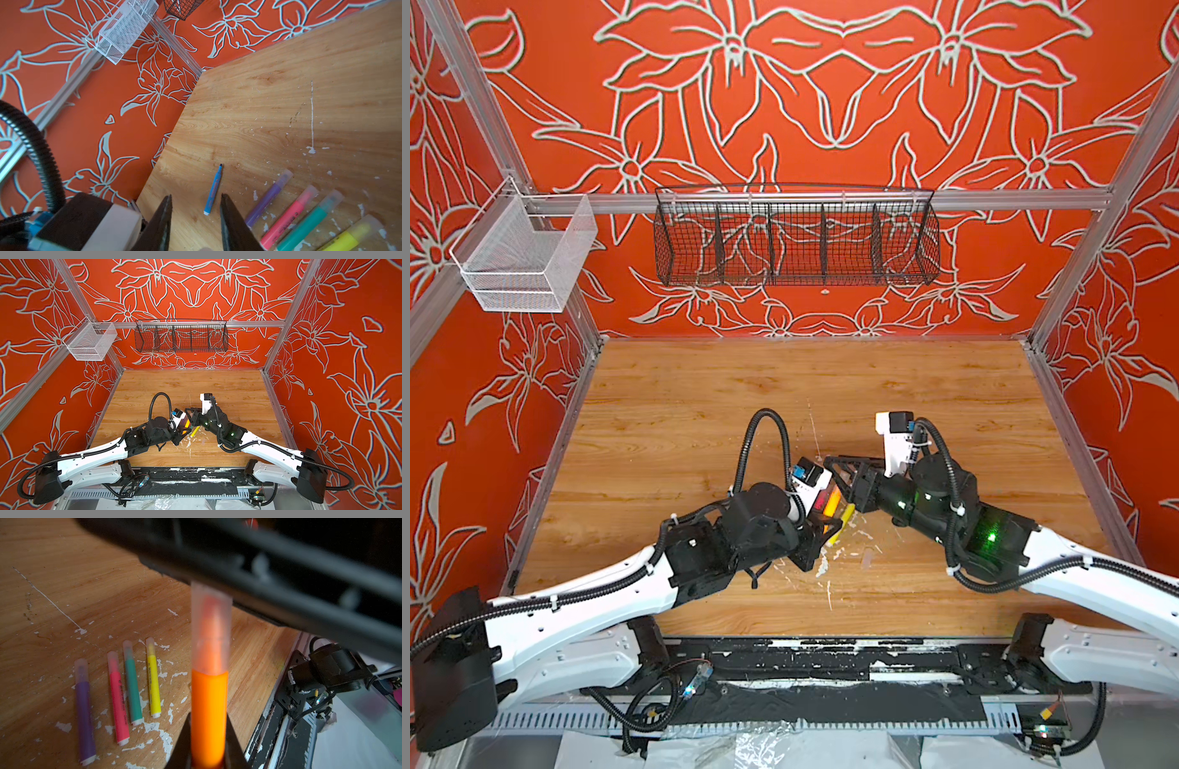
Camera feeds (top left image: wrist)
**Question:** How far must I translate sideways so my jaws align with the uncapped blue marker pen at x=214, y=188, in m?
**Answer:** right 0.050

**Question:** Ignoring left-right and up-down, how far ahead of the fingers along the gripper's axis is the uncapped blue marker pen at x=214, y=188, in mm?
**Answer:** 192

